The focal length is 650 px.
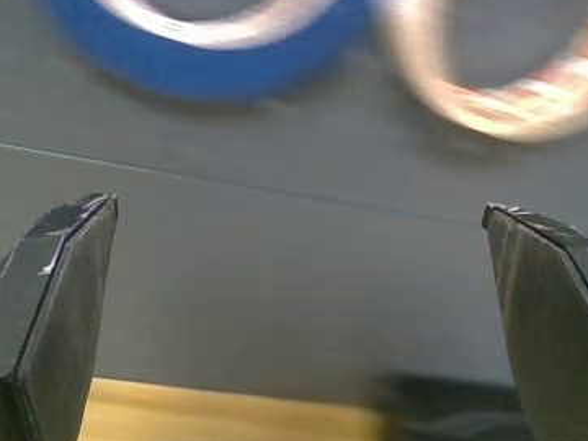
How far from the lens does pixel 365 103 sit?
226 millimetres

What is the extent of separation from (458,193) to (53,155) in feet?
0.503

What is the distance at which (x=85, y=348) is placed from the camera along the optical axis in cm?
10.2

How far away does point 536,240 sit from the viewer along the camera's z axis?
111 mm

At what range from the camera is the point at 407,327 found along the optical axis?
294 millimetres

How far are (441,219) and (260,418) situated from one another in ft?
0.420

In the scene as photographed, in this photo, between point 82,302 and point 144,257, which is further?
point 144,257

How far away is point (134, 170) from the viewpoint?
0.237m

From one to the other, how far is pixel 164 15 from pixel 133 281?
0.118 m

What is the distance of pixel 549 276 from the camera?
10.6 cm

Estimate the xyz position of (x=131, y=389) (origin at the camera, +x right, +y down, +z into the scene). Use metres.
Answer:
(-0.076, 0.079, 0.301)

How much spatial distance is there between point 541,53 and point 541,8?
0.015 metres

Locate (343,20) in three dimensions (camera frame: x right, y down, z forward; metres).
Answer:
(0.015, -0.063, 0.199)

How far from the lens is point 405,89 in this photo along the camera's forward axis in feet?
0.732

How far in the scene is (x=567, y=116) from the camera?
21.8 cm

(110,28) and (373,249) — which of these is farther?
(373,249)

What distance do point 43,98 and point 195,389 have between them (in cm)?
15.8

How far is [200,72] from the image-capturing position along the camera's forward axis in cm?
20.1

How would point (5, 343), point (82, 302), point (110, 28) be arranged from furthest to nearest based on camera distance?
1. point (110, 28)
2. point (82, 302)
3. point (5, 343)

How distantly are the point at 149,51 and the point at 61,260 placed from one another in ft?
0.384

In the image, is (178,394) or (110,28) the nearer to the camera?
(110,28)

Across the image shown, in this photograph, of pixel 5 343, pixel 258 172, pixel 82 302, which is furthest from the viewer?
pixel 258 172

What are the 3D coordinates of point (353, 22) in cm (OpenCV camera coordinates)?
(1.8, -6.2, 20.0)
